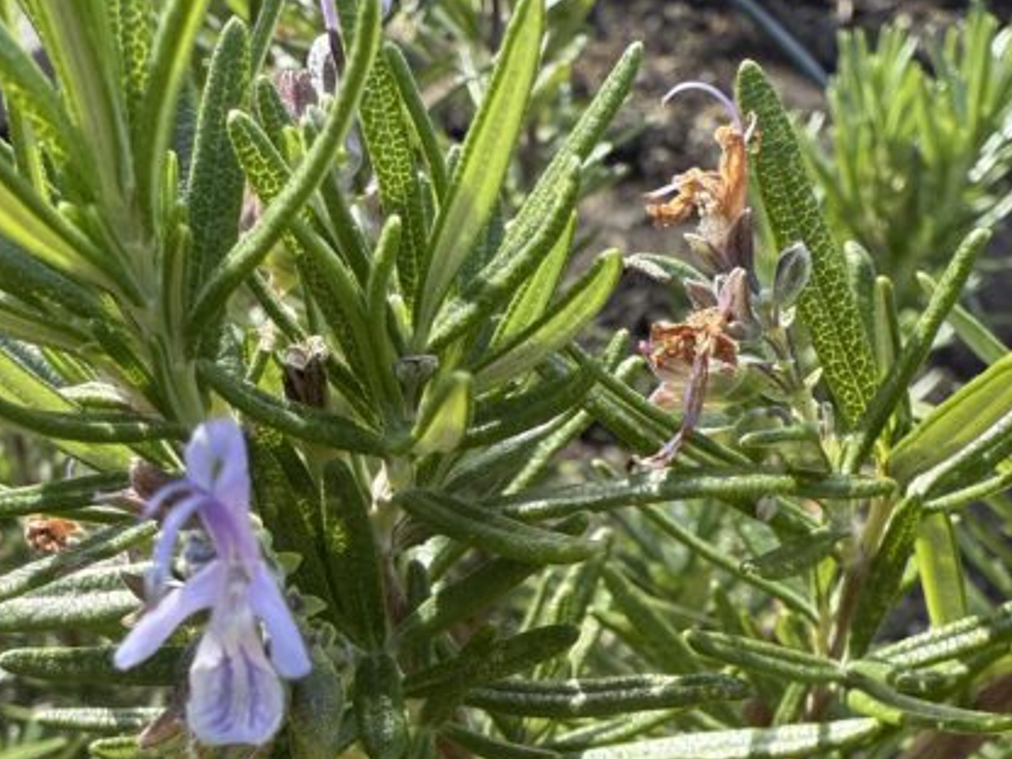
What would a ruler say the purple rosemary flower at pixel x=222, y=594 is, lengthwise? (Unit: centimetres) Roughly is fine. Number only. 2
